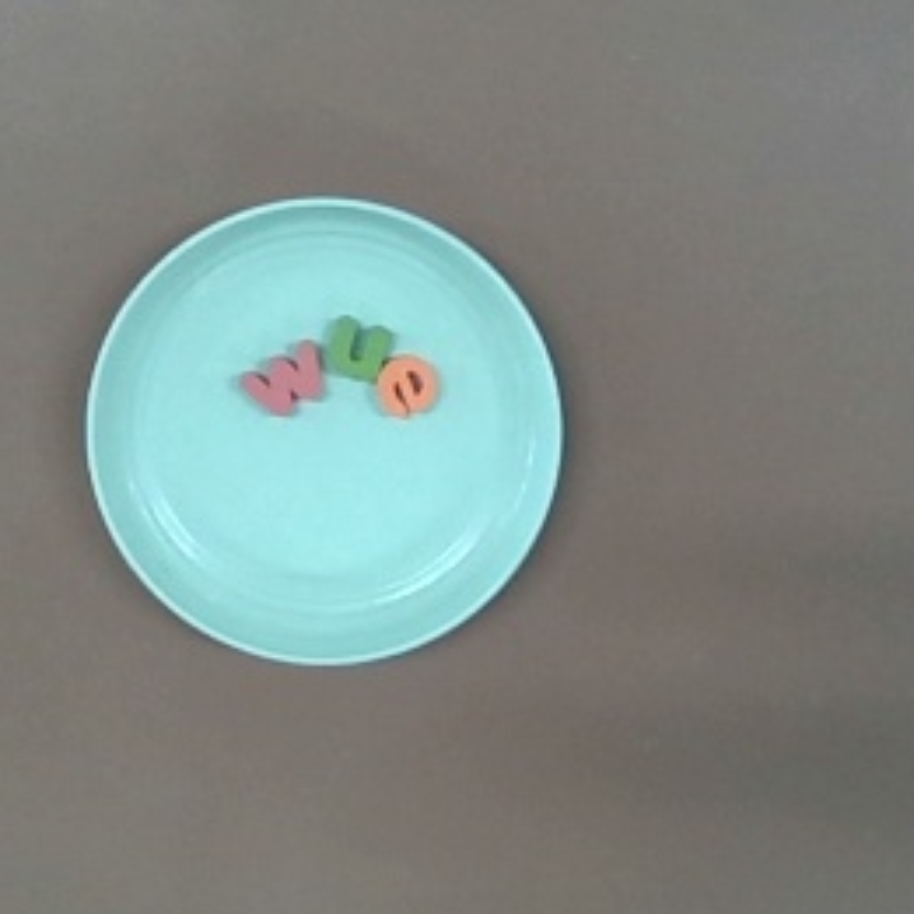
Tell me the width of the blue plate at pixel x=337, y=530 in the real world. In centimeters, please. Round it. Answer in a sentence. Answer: The blue plate at pixel x=337, y=530 has a width of 20 centimeters.
